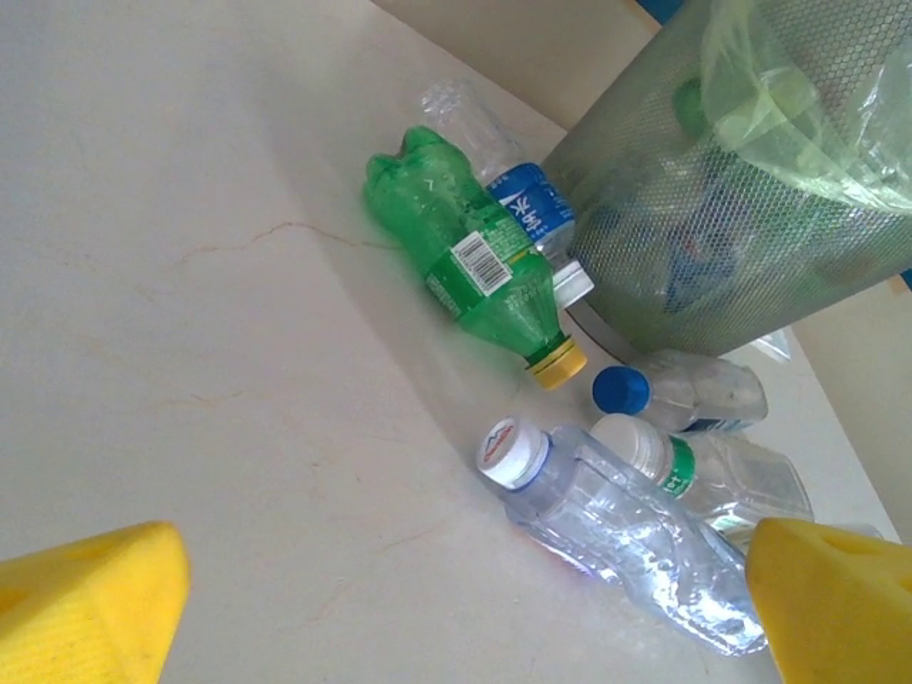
Which side should I shove the green wrap label near (679,480) from, right or left, so it slides out of the frame across the closer side edge?
=> left
Printed on a clear overhead transparency and flipped over, which side of the green wrap label near (679,480) would the blue label near (523,191) show up on, right or left?
=> right
After mirroring the image left-to-right, which would appear higher, the green wrap label near (679,480) or the yellow cap near (565,362)?
=> the yellow cap
